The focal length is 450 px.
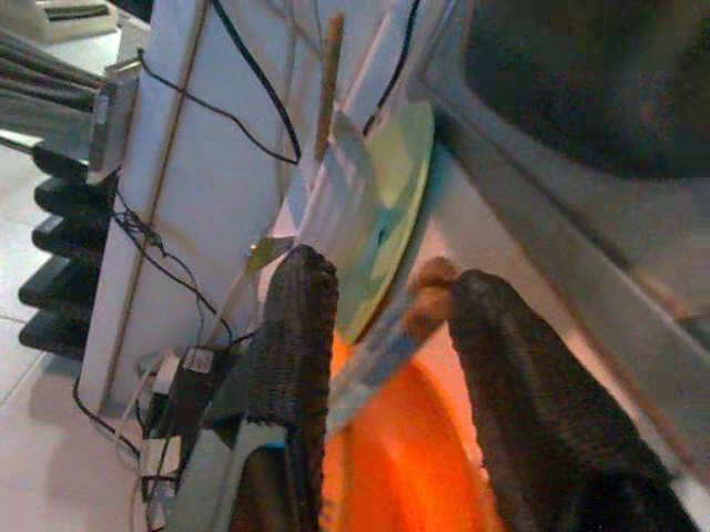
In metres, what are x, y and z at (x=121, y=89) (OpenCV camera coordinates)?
(-0.216, -0.166, 0.401)

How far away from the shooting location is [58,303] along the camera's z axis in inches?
24.04

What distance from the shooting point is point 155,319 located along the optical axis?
61.0 centimetres

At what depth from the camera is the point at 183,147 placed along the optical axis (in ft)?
1.544

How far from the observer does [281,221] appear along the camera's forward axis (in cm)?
39.7

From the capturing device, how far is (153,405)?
578 mm

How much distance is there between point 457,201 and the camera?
243mm

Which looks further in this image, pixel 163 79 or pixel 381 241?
pixel 163 79

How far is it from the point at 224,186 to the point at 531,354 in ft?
1.546

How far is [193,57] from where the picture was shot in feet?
1.380

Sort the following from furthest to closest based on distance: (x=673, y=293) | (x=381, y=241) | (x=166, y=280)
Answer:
(x=166, y=280)
(x=381, y=241)
(x=673, y=293)

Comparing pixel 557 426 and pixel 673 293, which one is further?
pixel 673 293

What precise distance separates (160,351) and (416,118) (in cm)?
51.5

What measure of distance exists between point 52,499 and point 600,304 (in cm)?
71.7

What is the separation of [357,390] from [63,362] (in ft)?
2.584

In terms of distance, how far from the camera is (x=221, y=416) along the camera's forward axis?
64mm

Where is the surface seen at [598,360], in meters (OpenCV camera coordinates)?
(0.066, 0.025, 0.123)

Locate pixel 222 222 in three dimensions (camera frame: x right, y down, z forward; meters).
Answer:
(-0.159, -0.057, 0.520)

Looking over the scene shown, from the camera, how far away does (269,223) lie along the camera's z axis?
51.9 centimetres

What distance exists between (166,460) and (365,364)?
53.5 cm

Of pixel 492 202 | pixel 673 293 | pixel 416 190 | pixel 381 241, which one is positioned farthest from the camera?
pixel 381 241

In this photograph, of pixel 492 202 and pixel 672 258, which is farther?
pixel 492 202

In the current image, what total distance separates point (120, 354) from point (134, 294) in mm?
123
